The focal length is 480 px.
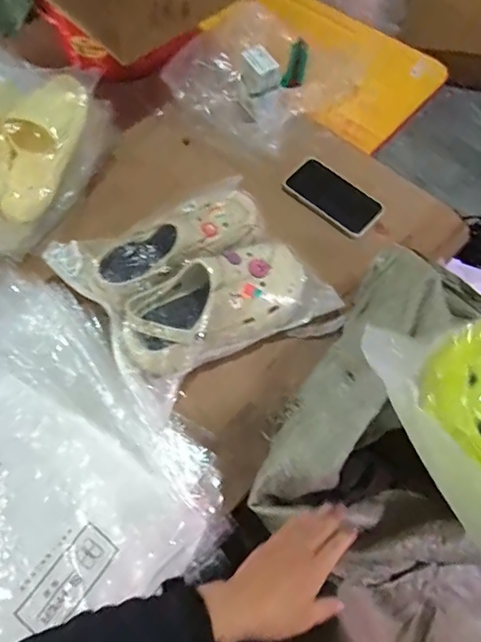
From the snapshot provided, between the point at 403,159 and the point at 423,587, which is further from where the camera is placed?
the point at 403,159

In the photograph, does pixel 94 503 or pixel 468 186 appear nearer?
pixel 94 503

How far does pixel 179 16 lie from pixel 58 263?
0.424 meters

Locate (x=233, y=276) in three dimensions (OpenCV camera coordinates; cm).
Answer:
(-0.9, -5.7, 61.4)

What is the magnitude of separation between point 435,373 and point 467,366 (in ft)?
0.075

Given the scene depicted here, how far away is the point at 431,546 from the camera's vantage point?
1.890ft

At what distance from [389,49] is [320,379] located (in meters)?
0.617

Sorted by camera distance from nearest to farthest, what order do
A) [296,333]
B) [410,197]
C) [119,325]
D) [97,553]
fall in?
[97,553] → [119,325] → [296,333] → [410,197]

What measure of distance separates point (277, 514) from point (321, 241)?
42.6 cm

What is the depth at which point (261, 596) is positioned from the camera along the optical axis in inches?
16.41

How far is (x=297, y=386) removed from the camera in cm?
66.4

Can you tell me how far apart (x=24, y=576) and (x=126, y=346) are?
28.3 centimetres

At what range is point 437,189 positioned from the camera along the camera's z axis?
1.666 metres

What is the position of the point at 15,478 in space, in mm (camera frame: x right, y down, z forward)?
(-275, 193, 583)

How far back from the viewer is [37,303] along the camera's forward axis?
25.83 inches

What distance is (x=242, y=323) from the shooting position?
643 millimetres

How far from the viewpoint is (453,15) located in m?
1.708

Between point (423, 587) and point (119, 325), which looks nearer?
point (119, 325)

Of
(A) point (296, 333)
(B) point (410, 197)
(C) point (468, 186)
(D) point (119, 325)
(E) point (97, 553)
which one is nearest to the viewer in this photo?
(E) point (97, 553)

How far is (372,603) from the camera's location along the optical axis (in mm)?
745

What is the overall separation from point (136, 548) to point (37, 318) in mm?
321

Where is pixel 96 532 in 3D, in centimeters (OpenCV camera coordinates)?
(-16.9, 24.8, 55.6)

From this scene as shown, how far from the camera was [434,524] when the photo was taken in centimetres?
60.1
